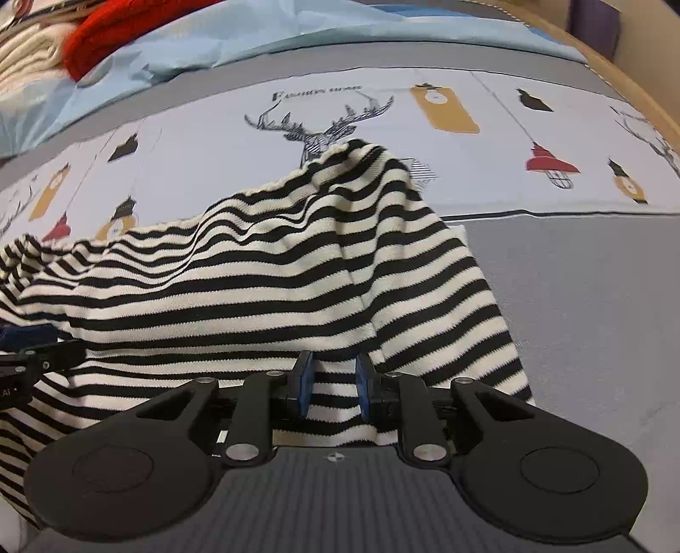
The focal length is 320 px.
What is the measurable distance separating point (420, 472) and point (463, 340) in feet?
0.33

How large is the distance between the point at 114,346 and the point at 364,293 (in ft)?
0.49

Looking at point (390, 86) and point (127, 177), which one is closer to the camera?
point (127, 177)

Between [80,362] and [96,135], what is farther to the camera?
[96,135]

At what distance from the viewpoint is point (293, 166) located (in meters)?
0.29

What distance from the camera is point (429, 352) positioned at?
0.14 m

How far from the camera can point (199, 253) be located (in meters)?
0.17

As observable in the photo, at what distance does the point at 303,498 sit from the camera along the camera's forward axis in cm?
4.5

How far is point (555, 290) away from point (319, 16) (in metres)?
0.61

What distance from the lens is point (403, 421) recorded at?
6.8 centimetres

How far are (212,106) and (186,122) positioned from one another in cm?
4.5

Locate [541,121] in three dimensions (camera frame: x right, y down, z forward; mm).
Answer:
(271, -219, 317)

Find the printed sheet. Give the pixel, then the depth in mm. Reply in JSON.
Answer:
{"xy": [488, 169], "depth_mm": 269}

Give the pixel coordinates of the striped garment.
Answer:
[254,272]

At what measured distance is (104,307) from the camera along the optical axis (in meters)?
0.16

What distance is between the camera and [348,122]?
32.0 cm

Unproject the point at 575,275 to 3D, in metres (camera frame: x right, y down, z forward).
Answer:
(0.194, -0.009, 0.207)

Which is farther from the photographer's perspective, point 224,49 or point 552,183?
point 224,49

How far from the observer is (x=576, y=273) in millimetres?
207
